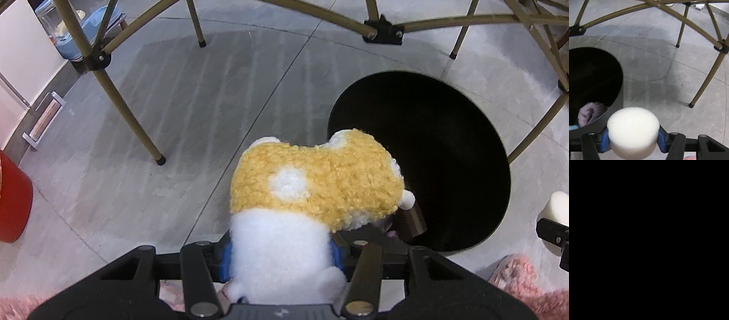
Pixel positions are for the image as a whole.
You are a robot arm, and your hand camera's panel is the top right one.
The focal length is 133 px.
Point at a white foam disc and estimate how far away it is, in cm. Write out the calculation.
Location: (633, 131)
Endpoints: (608, 137), (659, 129)
Size in pixels = √((659 − 608)² + (137 − 129)²) = 52 px
True size ≈ 4.6 cm
Depth = focal length × true size ÷ size in pixels = 133 × 4.6 ÷ 52 = 11.8 cm
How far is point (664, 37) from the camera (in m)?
0.82
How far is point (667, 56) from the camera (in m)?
0.71
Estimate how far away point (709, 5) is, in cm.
138.4
